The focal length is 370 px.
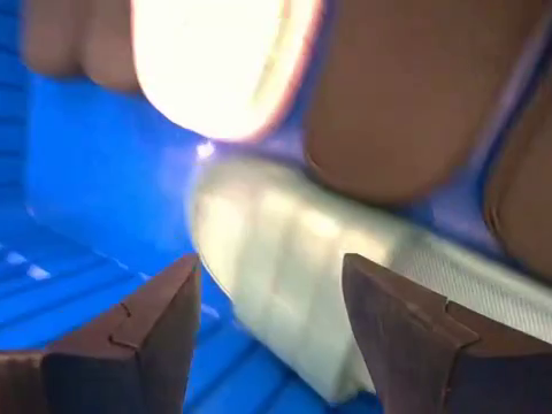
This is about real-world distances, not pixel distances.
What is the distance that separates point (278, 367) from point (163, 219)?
14.4cm

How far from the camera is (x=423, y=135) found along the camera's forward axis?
0.591ft

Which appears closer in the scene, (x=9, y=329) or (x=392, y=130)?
(x=392, y=130)

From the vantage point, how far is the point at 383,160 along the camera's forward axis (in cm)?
18.8

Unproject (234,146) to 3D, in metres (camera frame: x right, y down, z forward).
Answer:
(-0.030, -0.042, 0.259)

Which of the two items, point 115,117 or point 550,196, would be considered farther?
point 115,117

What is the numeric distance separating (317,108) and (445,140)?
0.063 m

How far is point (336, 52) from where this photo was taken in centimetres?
19.3

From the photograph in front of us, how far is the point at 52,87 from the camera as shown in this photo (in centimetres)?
33.7

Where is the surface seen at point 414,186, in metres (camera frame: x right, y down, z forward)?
(0.066, -0.010, 0.185)

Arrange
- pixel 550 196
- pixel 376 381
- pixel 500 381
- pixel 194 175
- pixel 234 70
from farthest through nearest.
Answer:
pixel 194 175 > pixel 234 70 > pixel 550 196 > pixel 376 381 > pixel 500 381

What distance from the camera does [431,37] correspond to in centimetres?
17.2

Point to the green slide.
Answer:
(282, 288)

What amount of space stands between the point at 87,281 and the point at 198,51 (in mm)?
210

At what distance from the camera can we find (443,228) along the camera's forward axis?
21.0cm

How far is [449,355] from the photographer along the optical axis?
66 mm

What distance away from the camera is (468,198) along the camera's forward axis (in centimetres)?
20.2

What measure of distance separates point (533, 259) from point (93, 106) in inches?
12.90
